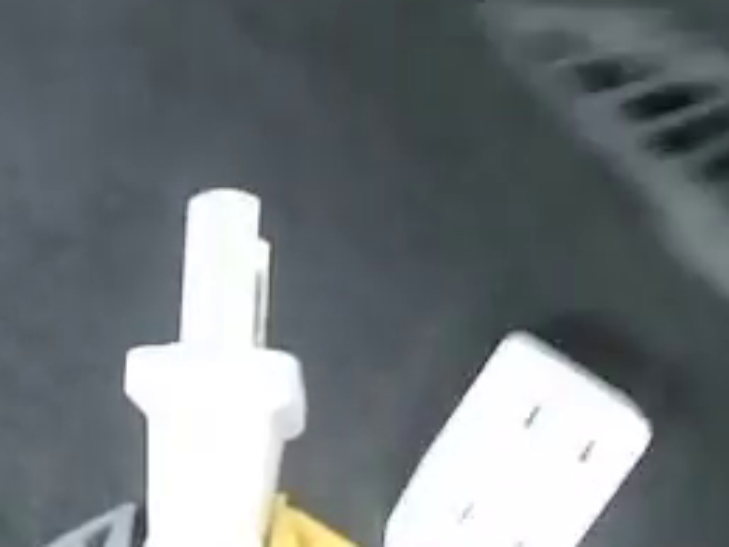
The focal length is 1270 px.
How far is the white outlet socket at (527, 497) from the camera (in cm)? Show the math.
Actual size ≈ 3.3 cm
Opposite edges: (438, 438), (583, 534)
Size in pixels = √((583 - 438)² + (534 - 438)²) = 174 px
Distance = focal length · actual size / size in pixels = 1270 · 3.3 / 174 = 24.1 cm
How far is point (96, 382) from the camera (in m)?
0.270
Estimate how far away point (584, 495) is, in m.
0.235
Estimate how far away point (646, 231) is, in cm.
24.5
